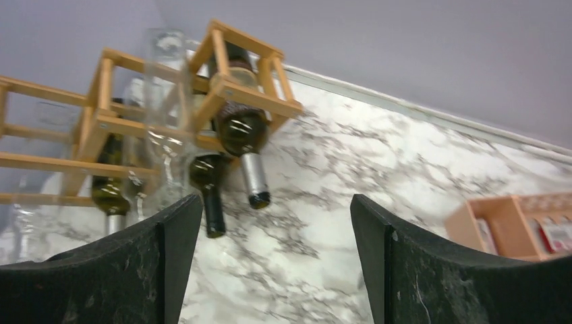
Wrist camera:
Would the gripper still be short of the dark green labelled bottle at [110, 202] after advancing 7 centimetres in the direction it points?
Yes.

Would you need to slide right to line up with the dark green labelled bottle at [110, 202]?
No.

